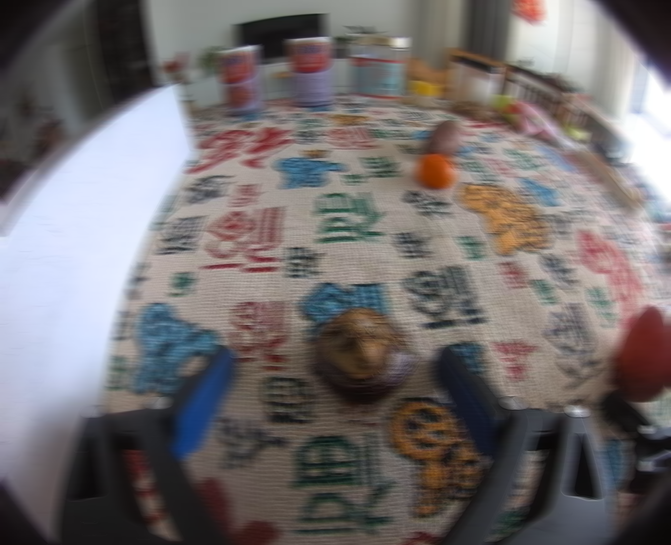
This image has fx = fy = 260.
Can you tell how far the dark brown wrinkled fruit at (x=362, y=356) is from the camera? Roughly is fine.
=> 3 in
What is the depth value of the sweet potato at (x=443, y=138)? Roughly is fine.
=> 8 in
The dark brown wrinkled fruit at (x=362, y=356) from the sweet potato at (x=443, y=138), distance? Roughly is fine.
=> 9 in
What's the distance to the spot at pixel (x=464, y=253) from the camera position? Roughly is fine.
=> 6 in
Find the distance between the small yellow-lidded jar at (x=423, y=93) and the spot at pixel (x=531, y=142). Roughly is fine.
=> 8 in
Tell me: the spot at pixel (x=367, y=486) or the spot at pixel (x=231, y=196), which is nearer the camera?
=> the spot at pixel (x=367, y=486)
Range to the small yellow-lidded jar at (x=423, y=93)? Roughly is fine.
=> 13 in
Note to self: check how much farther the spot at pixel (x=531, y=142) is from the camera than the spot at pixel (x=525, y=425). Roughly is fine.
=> 10 in
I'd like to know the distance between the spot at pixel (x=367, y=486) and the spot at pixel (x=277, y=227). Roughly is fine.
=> 6 in
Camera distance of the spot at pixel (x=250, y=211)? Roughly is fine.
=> 7 in
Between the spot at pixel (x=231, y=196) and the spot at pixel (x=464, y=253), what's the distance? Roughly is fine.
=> 7 in
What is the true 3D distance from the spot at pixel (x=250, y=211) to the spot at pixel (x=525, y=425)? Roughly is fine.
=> 8 in
